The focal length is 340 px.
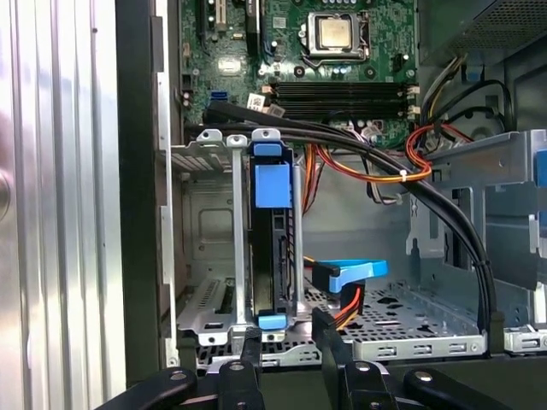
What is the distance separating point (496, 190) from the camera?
1.006 ft

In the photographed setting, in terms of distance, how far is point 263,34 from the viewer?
0.334 metres

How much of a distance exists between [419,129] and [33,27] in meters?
0.406

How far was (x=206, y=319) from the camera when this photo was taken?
0.741 feet

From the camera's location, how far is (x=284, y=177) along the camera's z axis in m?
0.206

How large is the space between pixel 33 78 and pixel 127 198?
269mm

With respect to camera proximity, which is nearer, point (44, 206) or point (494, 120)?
point (44, 206)

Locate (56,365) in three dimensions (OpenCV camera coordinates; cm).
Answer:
(-22.8, 16.4, 35.1)

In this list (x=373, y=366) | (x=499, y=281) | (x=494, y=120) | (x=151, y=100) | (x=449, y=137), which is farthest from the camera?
(x=494, y=120)

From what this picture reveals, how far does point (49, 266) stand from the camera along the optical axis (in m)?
0.349

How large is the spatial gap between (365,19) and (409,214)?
0.686ft

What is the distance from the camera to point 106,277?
13.95 inches

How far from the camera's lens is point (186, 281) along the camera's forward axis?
34.6cm

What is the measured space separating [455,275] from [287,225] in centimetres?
18.4

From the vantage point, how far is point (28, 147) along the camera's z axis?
34.7 cm

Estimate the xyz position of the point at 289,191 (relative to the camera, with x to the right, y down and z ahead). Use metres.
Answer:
(0.009, -0.011, 0.208)

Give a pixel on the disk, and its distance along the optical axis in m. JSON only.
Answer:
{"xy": [271, 248], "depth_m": 0.210}

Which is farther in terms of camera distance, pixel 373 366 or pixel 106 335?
pixel 106 335
